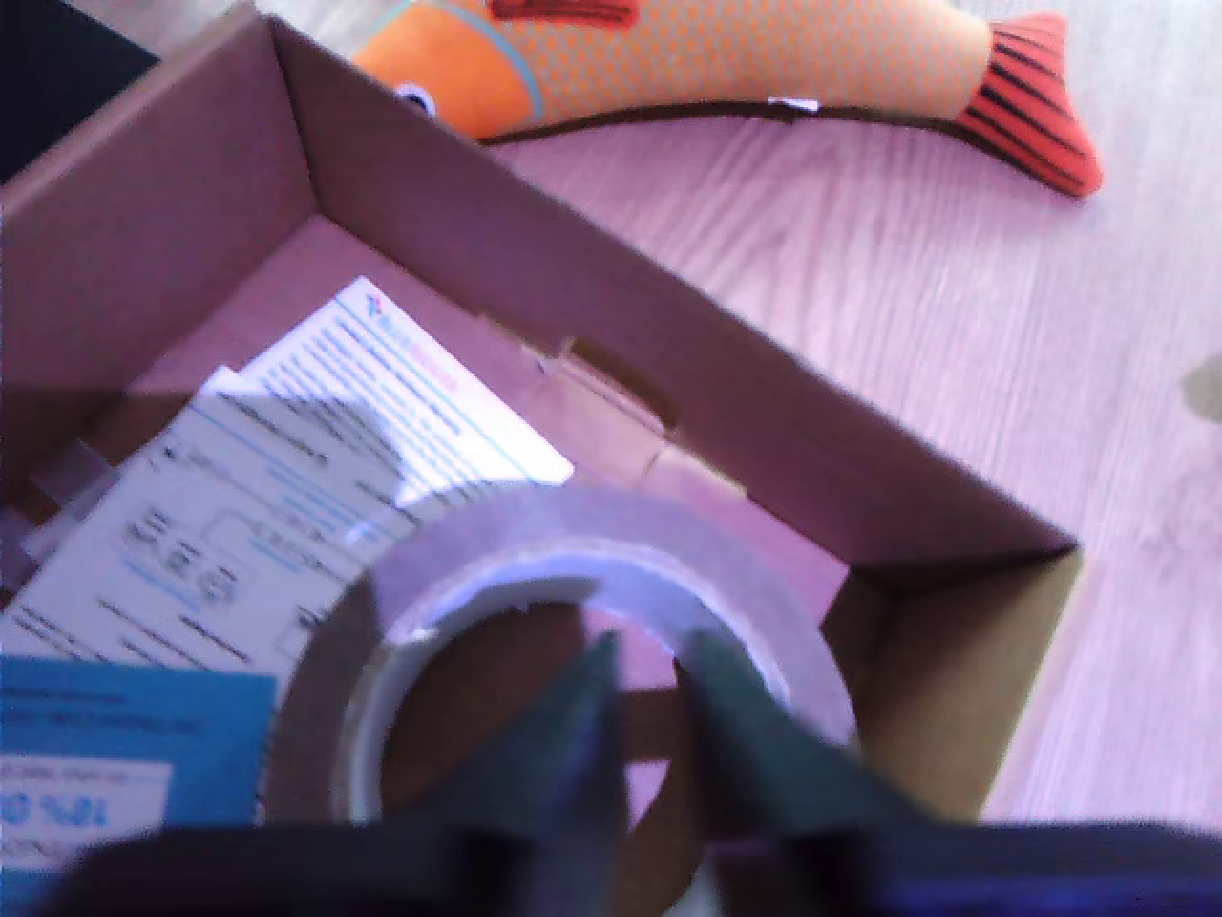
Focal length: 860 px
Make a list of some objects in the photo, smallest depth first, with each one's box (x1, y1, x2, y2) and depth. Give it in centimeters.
- blue paper card: [0, 657, 275, 917], 18.0 cm
- white paper sheet: [0, 279, 573, 693], 19.9 cm
- cardboard box: [2, 6, 1079, 818], 20.2 cm
- orange fish toy: [355, 0, 1102, 197], 22.6 cm
- black object: [0, 0, 157, 183], 22.9 cm

